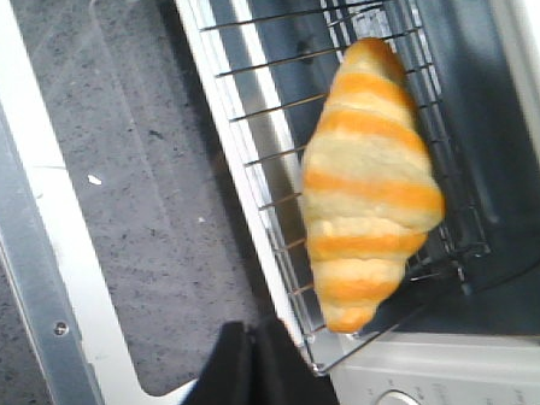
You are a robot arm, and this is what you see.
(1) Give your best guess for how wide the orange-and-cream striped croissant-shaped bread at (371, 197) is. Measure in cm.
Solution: 6.8 cm.
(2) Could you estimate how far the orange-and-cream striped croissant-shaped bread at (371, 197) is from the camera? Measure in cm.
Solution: 29.2 cm.
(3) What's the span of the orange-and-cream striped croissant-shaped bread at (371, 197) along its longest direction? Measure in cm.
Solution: 14.0 cm.
